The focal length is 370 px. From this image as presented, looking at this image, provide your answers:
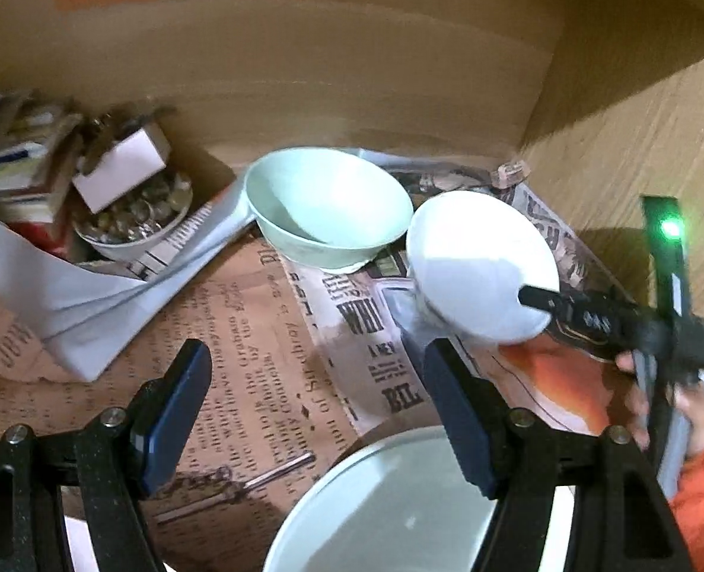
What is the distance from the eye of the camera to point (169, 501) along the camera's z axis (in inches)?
6.58

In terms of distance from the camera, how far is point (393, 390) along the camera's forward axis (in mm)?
251

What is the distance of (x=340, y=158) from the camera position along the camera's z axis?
0.347 meters

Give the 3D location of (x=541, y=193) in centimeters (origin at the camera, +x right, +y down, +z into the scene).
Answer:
(25.2, -11.3, 42.1)

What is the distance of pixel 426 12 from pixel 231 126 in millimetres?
219

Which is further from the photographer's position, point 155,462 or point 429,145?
point 429,145

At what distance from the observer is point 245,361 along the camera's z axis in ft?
0.800

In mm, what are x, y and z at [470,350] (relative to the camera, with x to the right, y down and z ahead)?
(99, 55, 289)

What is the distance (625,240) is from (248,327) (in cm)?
39.0

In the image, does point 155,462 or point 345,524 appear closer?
point 155,462

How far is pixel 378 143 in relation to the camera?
1.237 ft

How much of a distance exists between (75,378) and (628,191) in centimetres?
52.1

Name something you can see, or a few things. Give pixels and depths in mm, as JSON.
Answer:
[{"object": "white plate", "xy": [378, 536], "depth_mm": 178}, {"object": "newspaper", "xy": [366, 334], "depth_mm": 279}, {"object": "green bowl", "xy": [328, 207], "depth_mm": 355}]

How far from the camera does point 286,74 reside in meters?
0.281

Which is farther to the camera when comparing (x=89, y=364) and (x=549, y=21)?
(x=549, y=21)

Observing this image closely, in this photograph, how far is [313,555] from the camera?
15.2cm

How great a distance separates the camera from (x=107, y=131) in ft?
0.666

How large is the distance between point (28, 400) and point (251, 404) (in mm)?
164
